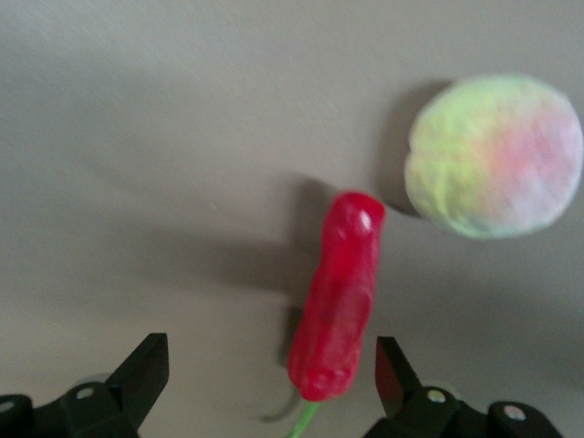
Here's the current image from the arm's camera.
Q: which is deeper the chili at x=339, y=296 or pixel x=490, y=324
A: pixel x=490, y=324
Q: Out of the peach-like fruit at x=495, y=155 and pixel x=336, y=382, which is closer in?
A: peach-like fruit at x=495, y=155
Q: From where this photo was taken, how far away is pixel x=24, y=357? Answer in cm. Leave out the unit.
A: 22.3
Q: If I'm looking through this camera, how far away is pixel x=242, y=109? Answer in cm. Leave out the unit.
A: 18.9
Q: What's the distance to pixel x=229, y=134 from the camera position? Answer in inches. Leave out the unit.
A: 7.6
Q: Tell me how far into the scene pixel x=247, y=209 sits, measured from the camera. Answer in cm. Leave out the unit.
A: 20.5
